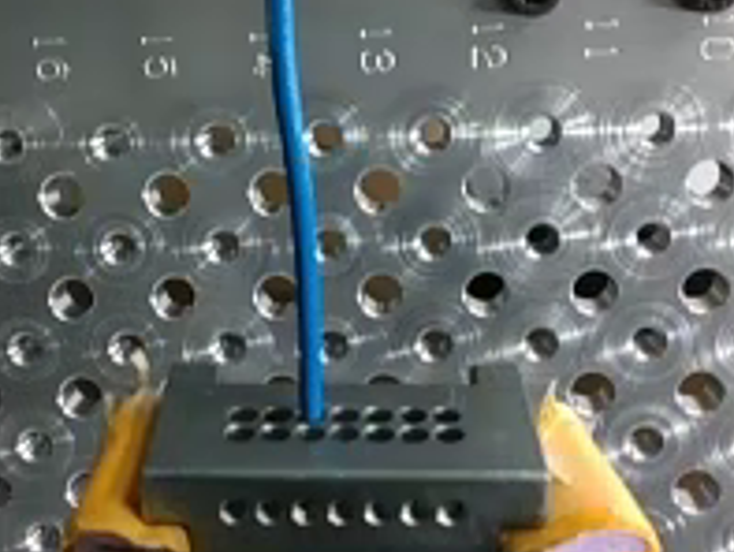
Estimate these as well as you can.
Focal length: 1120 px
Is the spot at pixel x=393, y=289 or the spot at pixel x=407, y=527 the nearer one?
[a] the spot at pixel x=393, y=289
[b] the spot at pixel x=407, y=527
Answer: [b] the spot at pixel x=407, y=527
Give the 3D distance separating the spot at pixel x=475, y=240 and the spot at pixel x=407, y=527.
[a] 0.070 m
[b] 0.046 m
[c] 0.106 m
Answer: [c] 0.106 m
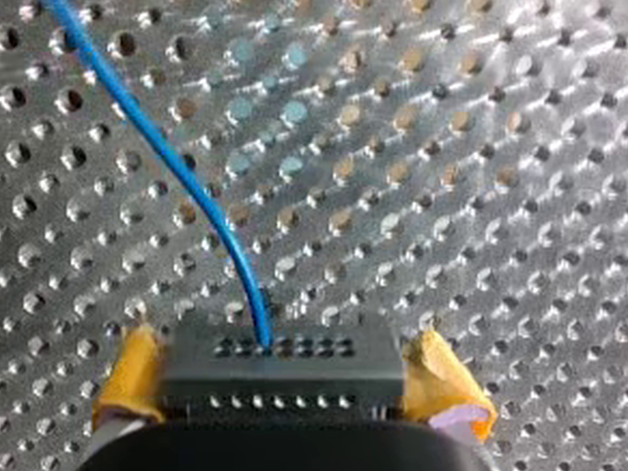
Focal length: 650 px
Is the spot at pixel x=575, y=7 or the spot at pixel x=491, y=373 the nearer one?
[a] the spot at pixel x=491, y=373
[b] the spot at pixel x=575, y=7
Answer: [b] the spot at pixel x=575, y=7
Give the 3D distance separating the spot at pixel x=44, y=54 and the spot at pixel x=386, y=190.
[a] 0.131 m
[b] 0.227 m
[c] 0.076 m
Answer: [a] 0.131 m
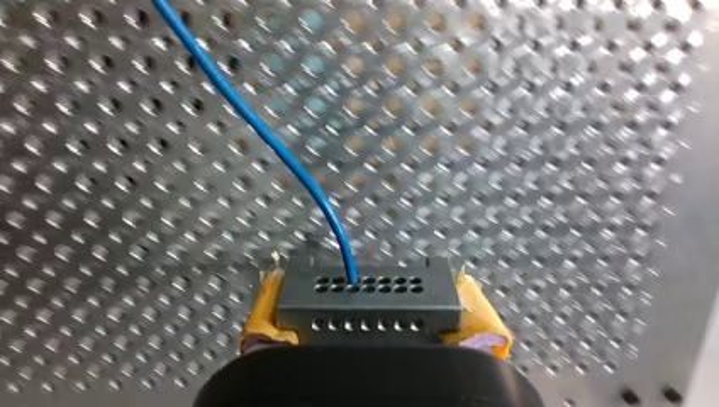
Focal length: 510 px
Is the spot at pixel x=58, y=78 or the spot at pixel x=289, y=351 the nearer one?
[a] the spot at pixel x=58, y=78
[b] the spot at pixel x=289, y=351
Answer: [b] the spot at pixel x=289, y=351
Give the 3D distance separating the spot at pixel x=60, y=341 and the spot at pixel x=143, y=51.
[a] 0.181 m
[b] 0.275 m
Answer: [a] 0.181 m
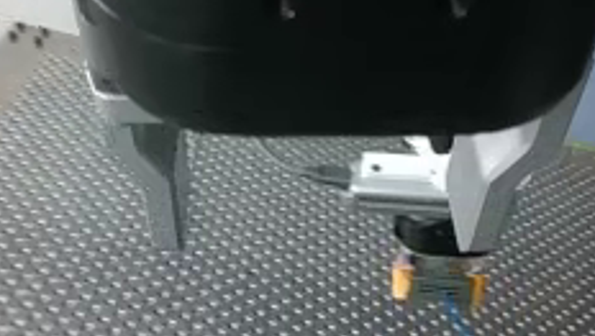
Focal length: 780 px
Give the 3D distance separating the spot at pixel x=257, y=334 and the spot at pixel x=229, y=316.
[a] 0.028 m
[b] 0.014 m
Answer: [a] 0.028 m
